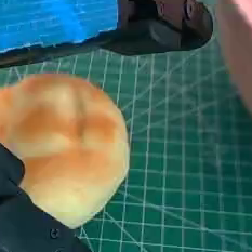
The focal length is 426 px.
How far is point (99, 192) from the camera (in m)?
0.185
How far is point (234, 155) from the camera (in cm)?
22.9
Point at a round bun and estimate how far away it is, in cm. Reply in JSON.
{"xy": [58, 144], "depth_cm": 18.0}
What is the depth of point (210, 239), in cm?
20.1
